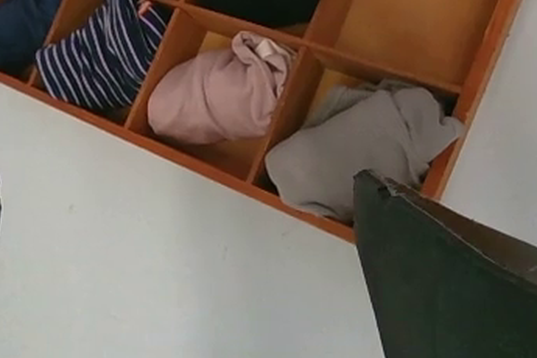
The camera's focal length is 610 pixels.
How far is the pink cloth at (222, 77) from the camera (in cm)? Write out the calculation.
Physical size ≈ 7.1 cm
Edges: (198, 144), (238, 33)
Size in the image = √((238 − 198)² + (144 − 33)²) = 118 px
Distance from the camera = focal length × physical size / size in the image = 610 × 7.1 / 118 = 36.7 cm
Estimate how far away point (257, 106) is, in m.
0.344
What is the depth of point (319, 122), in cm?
32.8
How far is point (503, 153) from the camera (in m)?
0.321
